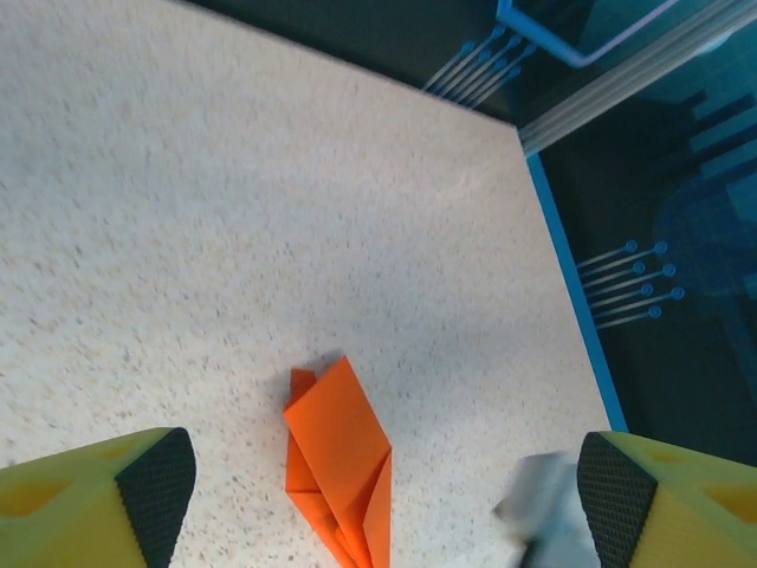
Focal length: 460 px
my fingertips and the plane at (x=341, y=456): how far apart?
That's about 0.303m.
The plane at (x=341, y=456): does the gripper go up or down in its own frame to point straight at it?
Shift down.
